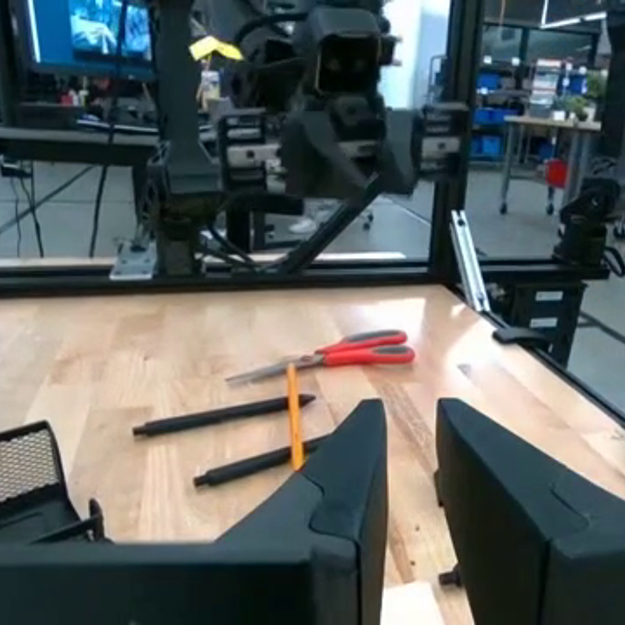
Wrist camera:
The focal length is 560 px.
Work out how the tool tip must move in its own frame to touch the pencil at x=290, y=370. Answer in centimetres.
left: 6.8, then down: 15.5, then forward: 35.0
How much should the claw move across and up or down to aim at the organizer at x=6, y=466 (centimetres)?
left: 21.3, then down: 13.6
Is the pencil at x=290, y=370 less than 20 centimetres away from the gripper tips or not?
no
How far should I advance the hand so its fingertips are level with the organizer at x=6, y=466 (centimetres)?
17.7
